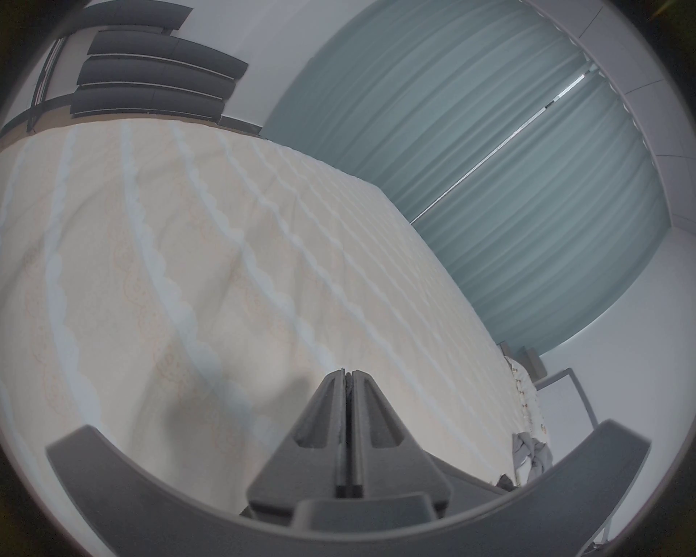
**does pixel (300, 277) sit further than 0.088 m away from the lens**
Yes.

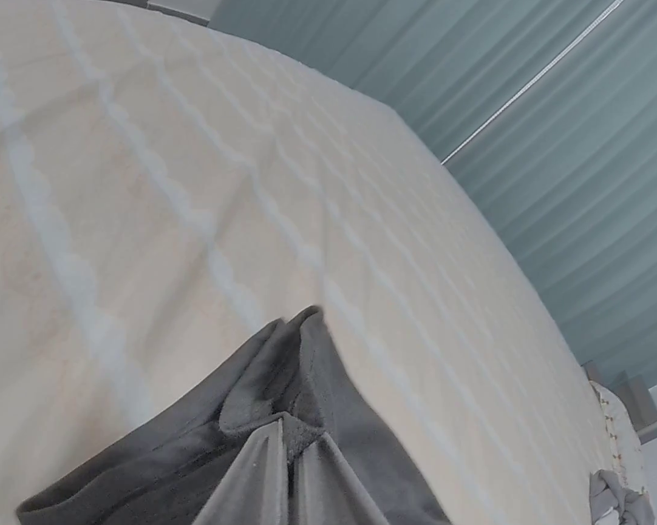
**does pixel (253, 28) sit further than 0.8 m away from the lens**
Yes.

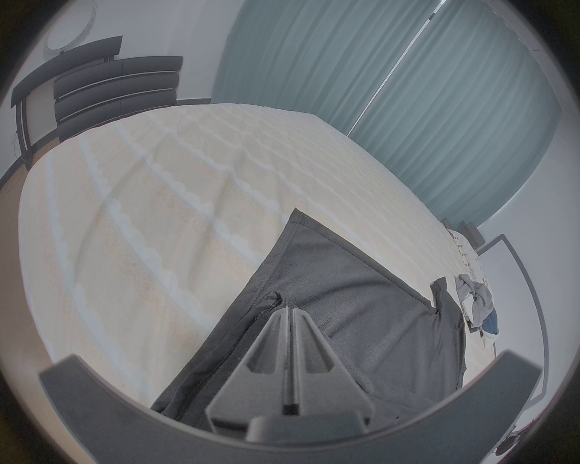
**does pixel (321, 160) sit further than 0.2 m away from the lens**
Yes.

